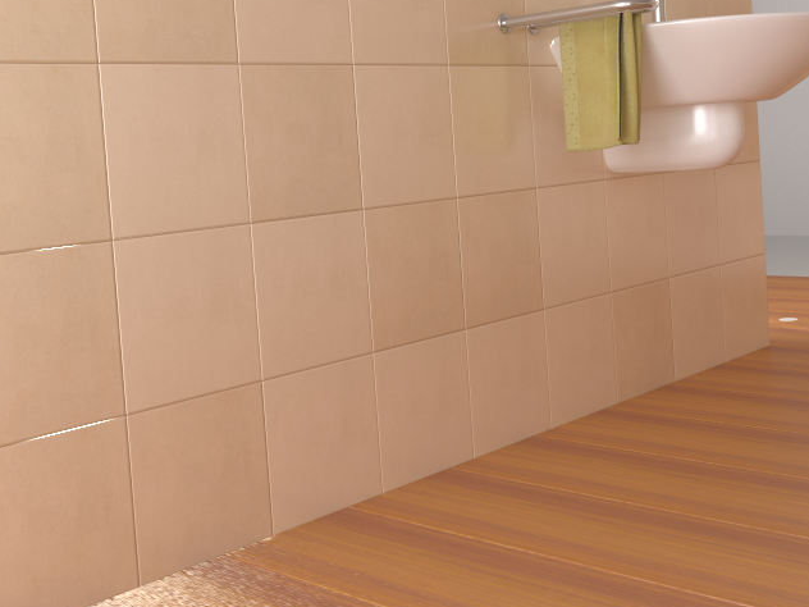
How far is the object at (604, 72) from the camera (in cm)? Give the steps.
Edge pixels: (599, 18), (604, 148)
Real size: about 27.1 cm
Size in pixels = sqrt((604 - 599)^2 + (148 - 18)^2) = 130 px
Focal length: about 1140 px
Depth = focal length * real size / size in pixels = 1140 * 27.1 / 130 = 237.6 cm
